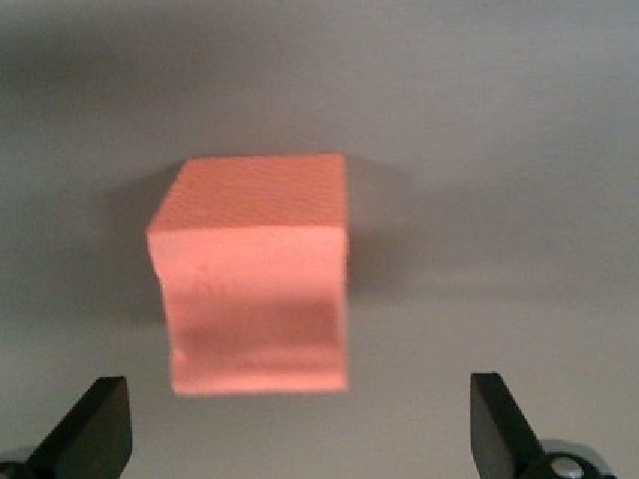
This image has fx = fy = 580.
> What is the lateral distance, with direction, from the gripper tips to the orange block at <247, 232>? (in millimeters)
15 millimeters left
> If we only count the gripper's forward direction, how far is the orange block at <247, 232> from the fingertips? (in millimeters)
9 millimeters
